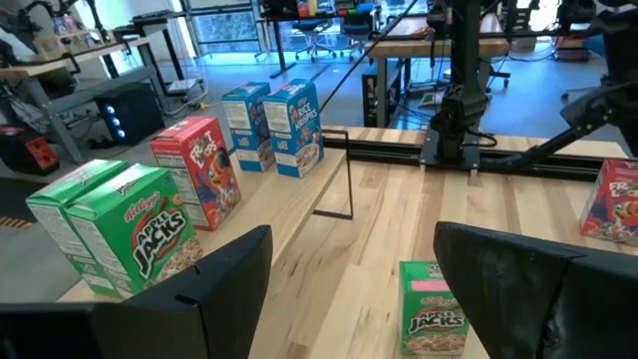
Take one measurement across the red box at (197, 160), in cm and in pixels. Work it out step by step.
True size ≈ 12.6 cm
Endpoints: (177, 124), (228, 213)
Size in pixels = √((228 - 177)² + (213 - 124)²) = 103 px
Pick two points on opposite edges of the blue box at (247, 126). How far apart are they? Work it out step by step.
True size ≈ 12.8 cm
Endpoints: (245, 84), (250, 170)
Size in pixels = √((250 - 245)² + (170 - 84)²) = 86 px
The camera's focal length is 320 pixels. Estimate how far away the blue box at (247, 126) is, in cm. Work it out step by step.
Depth = focal length · true size / size in pixels = 320 · 12.8 / 86 = 47.6 cm
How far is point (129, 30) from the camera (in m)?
3.20
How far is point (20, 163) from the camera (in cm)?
258.9
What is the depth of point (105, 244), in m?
0.25
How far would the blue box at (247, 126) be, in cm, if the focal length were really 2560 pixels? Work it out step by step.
Depth = focal length · true size / size in pixels = 2560 · 12.8 / 86 = 381.0 cm
